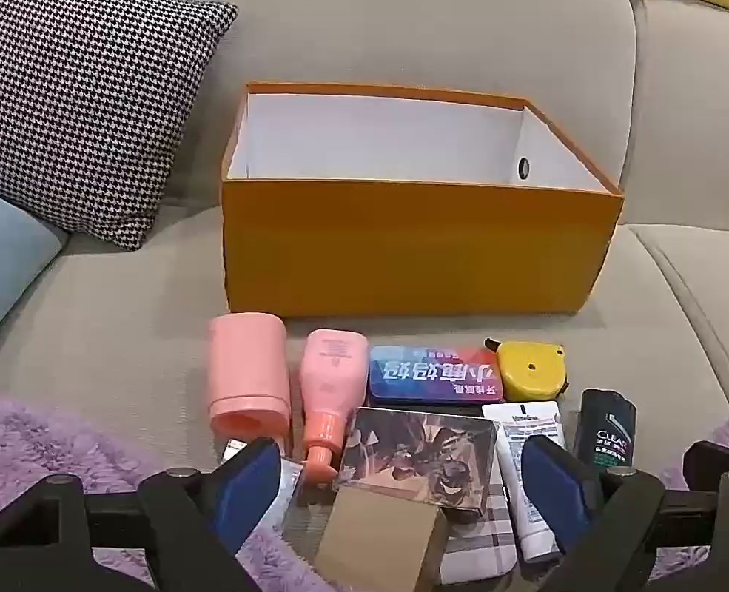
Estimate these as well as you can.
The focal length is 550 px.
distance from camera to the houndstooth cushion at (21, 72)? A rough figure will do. Roughly 14 inches from the viewpoint.
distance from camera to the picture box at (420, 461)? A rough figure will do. Roughly 12 inches from the viewpoint.
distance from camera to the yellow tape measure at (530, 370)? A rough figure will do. Roughly 15 inches from the viewpoint.
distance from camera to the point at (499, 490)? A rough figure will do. Roughly 12 inches from the viewpoint.
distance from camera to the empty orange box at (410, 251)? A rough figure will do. Roughly 15 inches from the viewpoint.
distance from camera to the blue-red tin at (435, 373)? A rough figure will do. Roughly 14 inches from the viewpoint.
